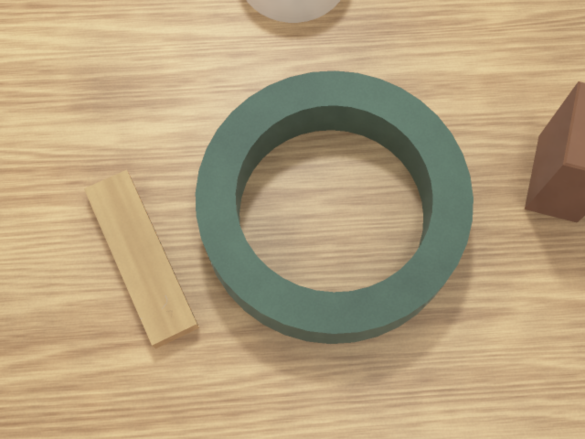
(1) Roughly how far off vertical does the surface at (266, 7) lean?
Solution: around 0°
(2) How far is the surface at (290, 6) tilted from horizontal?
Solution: around 90°
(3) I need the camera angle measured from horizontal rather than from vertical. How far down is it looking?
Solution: around 72°
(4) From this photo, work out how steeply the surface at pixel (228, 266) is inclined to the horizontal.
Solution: around 0°
